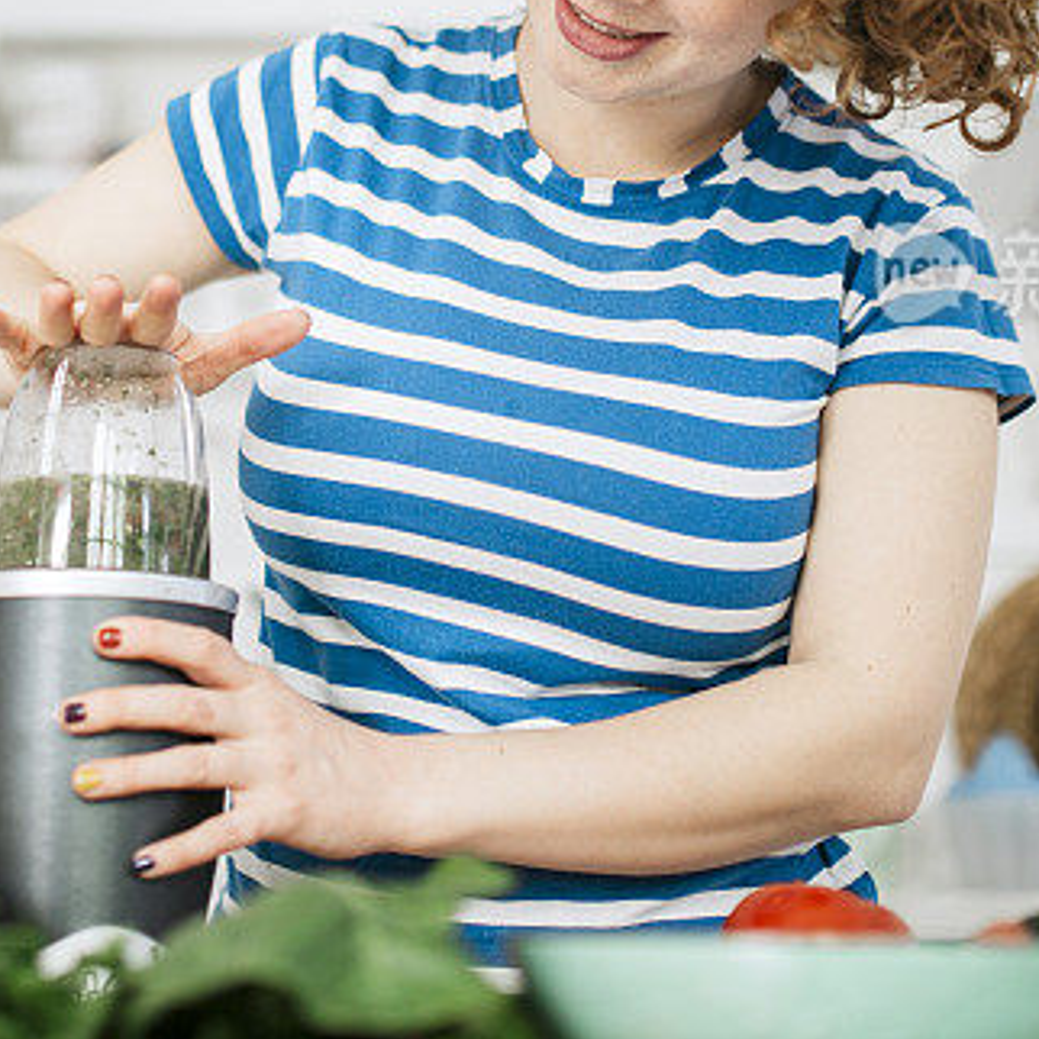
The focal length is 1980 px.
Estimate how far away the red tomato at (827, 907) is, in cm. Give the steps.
Edge pixels: (725, 919), (908, 930)
Physical size ≈ 6.2 cm
Size in pixels = √((908 - 725)² + (930 - 919)²) = 183 px
Depth = focal length × physical size / size in pixels = 1980 × 6.2 / 183 = 67.1 cm
